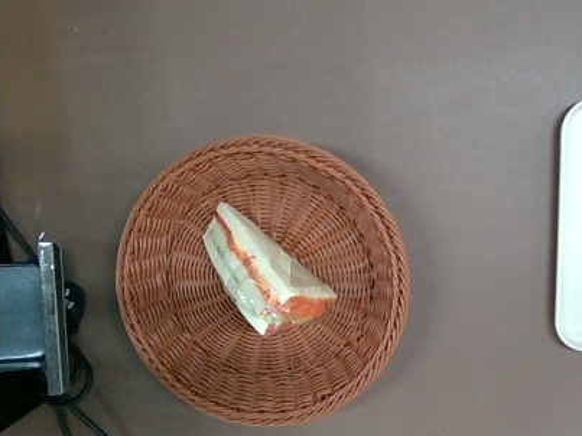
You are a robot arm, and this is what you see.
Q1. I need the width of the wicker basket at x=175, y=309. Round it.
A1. 29cm

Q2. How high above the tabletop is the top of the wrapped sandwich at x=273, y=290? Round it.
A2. 13cm

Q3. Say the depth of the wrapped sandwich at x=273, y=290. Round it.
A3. 49cm

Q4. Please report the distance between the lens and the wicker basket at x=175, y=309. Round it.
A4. 61cm

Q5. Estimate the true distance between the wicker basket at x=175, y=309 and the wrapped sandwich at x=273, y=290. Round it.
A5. 17cm

